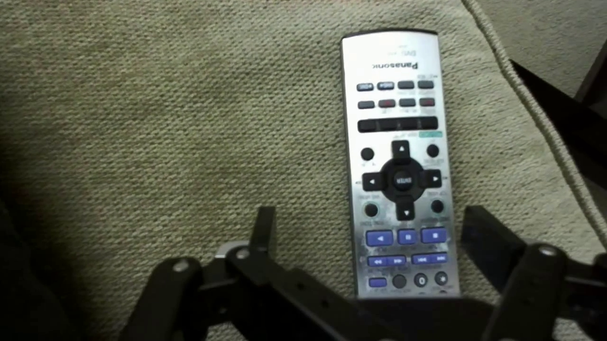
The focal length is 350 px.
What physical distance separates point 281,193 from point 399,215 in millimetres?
61

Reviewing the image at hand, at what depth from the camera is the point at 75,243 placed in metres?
0.17

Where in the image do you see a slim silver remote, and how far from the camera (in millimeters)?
[400,163], 168 millimeters

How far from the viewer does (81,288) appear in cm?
16.7

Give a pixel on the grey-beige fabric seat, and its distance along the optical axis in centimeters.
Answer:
[204, 118], 19.1 centimeters

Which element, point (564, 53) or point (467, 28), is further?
point (564, 53)

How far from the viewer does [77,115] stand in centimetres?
18.4

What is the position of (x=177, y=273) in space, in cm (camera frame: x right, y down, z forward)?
(-3.8, 3.0, 10.2)

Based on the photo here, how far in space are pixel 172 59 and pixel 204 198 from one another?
0.08m

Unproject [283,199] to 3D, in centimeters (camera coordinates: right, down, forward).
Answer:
(-1.2, 1.4, 18.3)

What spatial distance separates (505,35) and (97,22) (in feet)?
2.48

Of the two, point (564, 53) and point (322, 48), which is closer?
point (322, 48)

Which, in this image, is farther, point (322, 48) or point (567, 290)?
point (322, 48)

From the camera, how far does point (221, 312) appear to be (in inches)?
4.47

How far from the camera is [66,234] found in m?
0.17

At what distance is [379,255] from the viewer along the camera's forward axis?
166mm

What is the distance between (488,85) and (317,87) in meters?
0.10

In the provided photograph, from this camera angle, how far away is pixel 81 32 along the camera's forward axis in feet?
0.64

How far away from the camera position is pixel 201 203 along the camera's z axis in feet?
0.59
